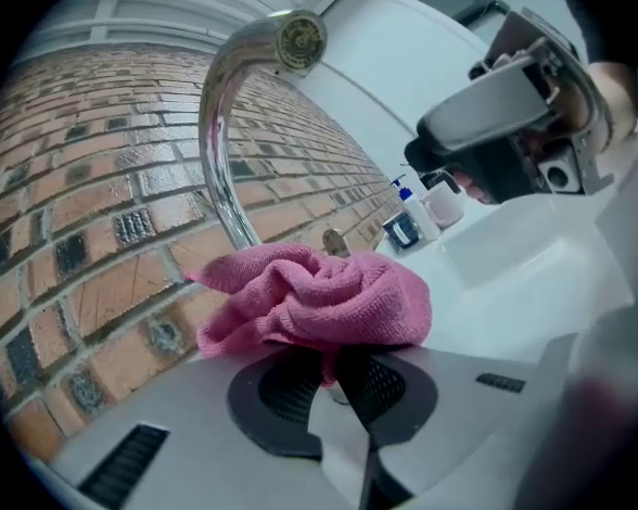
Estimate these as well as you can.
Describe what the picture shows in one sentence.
A gripper holds a bunched-up pink cloth near a curved chrome faucet and a white sink, with a brick wall on the left and another gripper device at the upper right.

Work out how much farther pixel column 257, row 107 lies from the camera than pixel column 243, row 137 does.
About 12.5 centimetres

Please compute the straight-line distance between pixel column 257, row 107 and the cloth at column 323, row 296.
About 67.8 centimetres

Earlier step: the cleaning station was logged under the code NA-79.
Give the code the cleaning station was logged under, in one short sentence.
The cleaning station was logged under the code NA-79.

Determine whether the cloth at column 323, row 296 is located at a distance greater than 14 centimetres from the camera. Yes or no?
No

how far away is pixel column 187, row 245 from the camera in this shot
About 15.8 centimetres

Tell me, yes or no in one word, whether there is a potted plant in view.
No

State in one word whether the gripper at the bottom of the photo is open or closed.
Closed

